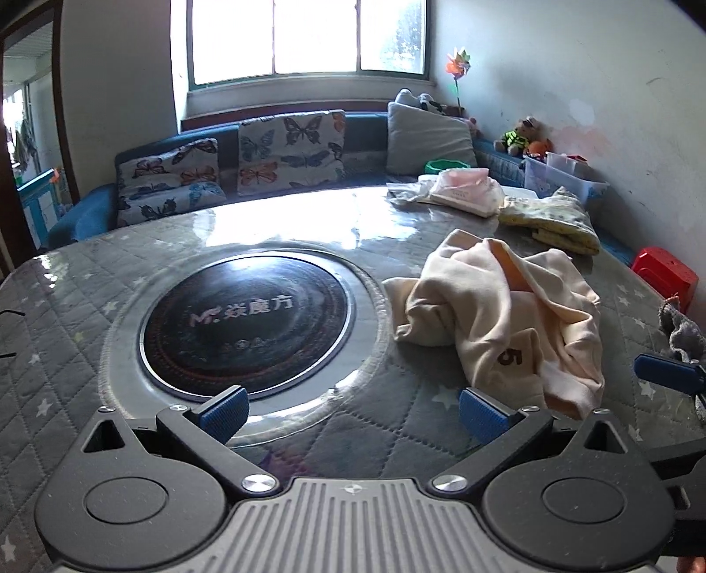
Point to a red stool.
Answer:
(664, 273)

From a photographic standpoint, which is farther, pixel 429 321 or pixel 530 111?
pixel 530 111

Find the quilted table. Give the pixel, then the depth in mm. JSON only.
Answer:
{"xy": [80, 282], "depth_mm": 372}

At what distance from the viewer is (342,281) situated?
0.373 meters

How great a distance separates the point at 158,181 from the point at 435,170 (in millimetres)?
1495

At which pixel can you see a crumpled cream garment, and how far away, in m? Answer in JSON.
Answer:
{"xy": [497, 316], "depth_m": 0.229}

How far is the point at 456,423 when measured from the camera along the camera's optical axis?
0.222 m

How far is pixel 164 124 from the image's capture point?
4.848ft

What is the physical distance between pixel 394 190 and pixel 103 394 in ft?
1.913

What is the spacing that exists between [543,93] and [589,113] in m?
0.369

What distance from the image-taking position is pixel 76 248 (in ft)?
1.545

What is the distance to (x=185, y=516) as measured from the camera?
0.046 m

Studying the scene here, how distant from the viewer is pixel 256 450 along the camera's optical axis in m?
0.201

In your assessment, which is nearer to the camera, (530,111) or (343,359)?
(343,359)

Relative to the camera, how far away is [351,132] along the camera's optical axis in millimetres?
1763

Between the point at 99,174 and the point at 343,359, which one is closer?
the point at 343,359

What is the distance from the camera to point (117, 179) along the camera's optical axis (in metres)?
1.410

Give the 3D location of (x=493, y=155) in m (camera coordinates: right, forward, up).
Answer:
(0.858, 1.737, 0.956)

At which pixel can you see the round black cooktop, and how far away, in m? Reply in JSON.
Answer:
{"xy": [246, 312], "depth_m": 0.326}

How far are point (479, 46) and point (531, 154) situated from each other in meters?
1.049

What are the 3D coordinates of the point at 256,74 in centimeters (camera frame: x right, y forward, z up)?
(-79.9, 203.9, 189.3)
